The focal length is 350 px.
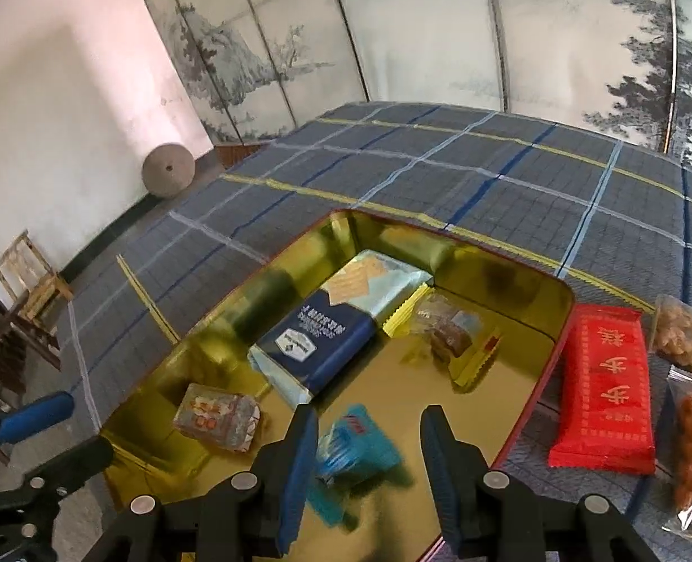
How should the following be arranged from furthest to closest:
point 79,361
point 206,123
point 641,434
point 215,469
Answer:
point 206,123
point 79,361
point 215,469
point 641,434

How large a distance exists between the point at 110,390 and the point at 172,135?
9.892 ft

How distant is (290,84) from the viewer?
136.4cm

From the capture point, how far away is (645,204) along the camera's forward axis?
255 mm

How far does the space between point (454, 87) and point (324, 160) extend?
75.5 cm

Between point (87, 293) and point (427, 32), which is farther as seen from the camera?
point (427, 32)

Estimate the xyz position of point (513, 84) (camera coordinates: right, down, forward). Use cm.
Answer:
(47.2, -59.9, 81.8)

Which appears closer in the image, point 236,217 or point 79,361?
point 79,361

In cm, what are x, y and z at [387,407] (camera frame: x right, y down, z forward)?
(2.3, 7.1, 18.4)

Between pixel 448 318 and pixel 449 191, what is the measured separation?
0.177m

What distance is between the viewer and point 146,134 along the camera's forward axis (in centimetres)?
241.5

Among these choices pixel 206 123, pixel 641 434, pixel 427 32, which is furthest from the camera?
pixel 206 123

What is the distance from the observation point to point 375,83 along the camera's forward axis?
3.649ft

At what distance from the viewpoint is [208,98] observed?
179.0 cm

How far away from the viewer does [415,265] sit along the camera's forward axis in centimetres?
24.4

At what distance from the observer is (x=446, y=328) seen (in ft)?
0.664

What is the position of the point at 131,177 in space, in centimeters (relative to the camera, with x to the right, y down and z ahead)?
(-183.4, -94.0, 248.6)

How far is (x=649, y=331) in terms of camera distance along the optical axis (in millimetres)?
159

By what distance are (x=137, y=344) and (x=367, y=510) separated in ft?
0.880

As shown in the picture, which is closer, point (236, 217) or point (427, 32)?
point (236, 217)

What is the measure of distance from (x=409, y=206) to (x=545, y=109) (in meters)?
0.815

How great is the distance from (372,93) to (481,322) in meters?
1.191

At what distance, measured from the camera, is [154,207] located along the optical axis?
2676 millimetres
